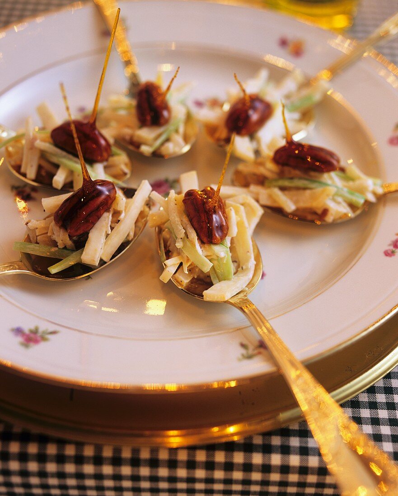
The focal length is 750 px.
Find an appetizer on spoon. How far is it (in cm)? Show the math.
Position in the image: (207, 236)
Opposite edges: (189, 172), (223, 299)
Apparent size = √((223 - 189)² + (299 - 172)²) = 131 px
True size ≈ 5.8 cm
Depth = focal length · true size / apparent size = 750 · 5.8 / 131 = 33.2 cm
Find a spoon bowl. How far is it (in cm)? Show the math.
Position in the image: (294, 132)
Opposite edges: (206, 134), (314, 124)
Apparent size = √((314 - 206)² + (134 - 124)²) = 108 px
True size ≈ 6.0 cm
Depth = focal length · true size / apparent size = 750 · 6.0 / 108 = 41.7 cm
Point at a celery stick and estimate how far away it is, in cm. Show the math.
Position in the image: (315, 183)
Opposite edges: (267, 179), (365, 198)
Apparent size = √((365 - 267)² + (198 - 179)²) = 100 px
True size ≈ 4.9 cm
Depth = focal length · true size / apparent size = 750 · 4.9 / 100 = 36.8 cm
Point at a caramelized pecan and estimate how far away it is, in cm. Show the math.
Position in the image: (85, 206)
Opposite edges: (62, 227), (112, 182)
Apparent size = √((112 - 62)² + (227 - 182)²) = 67 px
True size ≈ 2.9 cm
Depth = focal length · true size / apparent size = 750 · 2.9 / 67 = 32.5 cm
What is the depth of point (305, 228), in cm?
37.0
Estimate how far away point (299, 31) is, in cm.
45.7
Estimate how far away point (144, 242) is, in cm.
35.6
